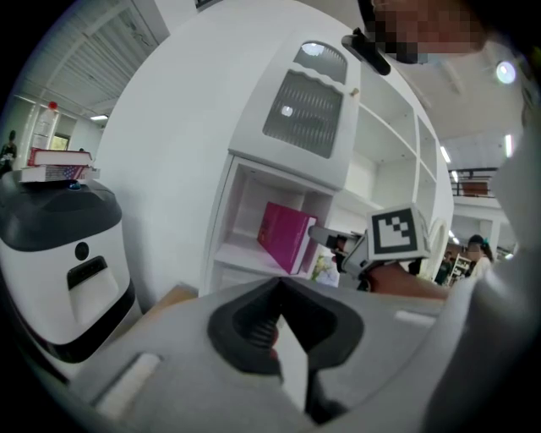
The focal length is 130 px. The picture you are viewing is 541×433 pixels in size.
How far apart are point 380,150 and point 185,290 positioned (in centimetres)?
113.1

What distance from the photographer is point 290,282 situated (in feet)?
0.314

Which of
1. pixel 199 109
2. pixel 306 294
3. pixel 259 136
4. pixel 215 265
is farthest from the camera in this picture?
pixel 199 109

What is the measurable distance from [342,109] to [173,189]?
0.682 metres

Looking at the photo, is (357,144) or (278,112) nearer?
(278,112)

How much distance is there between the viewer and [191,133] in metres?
0.441

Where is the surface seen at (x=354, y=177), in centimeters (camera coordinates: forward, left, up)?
(57.0, -41.3, 19.3)

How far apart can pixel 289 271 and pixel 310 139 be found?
1.092 ft

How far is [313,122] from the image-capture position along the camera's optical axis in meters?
0.275

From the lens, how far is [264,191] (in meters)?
0.513

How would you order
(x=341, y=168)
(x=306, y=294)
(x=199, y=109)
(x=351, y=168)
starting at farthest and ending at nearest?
(x=351, y=168) → (x=199, y=109) → (x=341, y=168) → (x=306, y=294)

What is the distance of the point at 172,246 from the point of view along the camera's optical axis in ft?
1.606

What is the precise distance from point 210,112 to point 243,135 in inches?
15.46

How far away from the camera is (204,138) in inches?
17.79

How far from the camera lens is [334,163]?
289 mm

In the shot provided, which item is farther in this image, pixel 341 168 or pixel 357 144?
pixel 357 144

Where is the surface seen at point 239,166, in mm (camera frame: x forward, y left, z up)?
(293, 82, 119)

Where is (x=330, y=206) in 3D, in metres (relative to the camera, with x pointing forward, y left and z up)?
(0.320, -0.153, 0.022)

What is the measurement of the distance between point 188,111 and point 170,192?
385 mm

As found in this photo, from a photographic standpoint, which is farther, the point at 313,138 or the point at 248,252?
the point at 248,252

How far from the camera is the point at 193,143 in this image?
1.471ft

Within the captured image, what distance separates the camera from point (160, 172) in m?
0.445

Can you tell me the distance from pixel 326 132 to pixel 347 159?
0.289 feet
